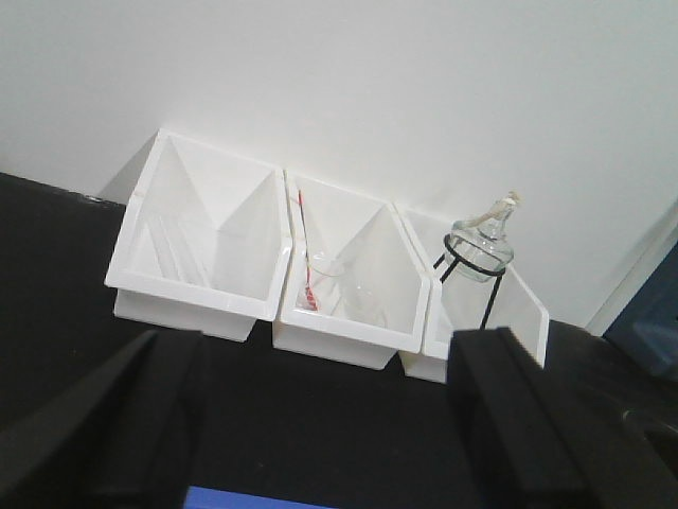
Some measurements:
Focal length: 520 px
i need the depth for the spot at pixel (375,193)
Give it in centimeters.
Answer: About 70.2 cm.
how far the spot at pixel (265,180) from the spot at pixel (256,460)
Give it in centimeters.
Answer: About 33.9 cm.
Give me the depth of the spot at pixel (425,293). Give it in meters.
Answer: About 0.550 m.
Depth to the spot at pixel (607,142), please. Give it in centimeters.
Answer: About 71.0 cm.
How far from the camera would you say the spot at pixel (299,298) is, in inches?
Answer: About 23.2 in.
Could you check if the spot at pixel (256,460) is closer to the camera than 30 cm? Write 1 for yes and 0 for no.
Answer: 0
